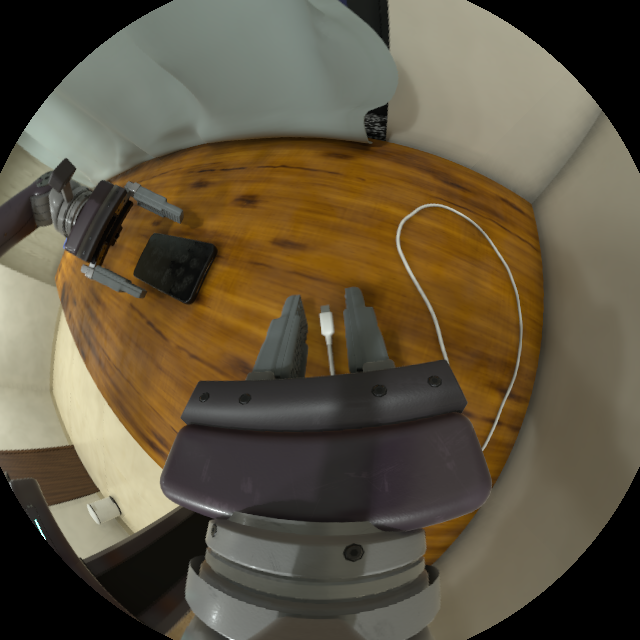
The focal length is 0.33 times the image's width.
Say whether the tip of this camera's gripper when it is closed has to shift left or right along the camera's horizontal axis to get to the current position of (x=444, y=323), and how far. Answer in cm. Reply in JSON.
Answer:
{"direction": "right", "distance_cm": 11.1}

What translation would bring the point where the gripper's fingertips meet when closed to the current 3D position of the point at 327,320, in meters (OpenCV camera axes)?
(0.002, 0.009, 0.030)

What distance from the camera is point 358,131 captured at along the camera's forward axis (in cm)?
18.8

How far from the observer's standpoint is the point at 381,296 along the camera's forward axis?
7.33 inches

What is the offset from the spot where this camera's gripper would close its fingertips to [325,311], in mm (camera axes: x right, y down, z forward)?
(1, 1, 33)

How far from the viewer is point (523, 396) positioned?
0.141 metres

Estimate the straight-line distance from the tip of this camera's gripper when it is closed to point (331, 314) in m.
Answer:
0.032

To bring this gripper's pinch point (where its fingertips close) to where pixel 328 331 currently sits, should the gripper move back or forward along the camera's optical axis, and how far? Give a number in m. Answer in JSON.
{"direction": "forward", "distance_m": 0.028}

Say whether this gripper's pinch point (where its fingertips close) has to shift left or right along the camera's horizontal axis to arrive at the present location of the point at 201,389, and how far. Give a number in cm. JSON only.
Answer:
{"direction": "left", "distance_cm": 5.0}

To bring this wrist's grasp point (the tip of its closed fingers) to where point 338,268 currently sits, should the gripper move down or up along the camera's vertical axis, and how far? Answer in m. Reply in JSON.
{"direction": "up", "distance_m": 0.040}

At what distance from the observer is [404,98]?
14.7cm

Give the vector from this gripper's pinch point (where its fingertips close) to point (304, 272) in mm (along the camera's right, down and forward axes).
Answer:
(-19, -37, 48)

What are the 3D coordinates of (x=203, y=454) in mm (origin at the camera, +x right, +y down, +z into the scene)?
(-34, 39, 46)

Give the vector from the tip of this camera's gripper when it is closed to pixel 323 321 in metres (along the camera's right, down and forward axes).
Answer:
(-0.001, 0.010, 0.030)

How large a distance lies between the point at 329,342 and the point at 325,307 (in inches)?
1.23

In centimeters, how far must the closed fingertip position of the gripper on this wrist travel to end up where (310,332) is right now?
4.3

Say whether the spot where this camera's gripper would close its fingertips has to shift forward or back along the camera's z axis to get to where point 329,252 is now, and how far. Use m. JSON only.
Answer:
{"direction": "forward", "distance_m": 0.049}

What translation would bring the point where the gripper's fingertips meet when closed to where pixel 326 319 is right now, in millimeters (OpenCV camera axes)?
(2, 8, 30)
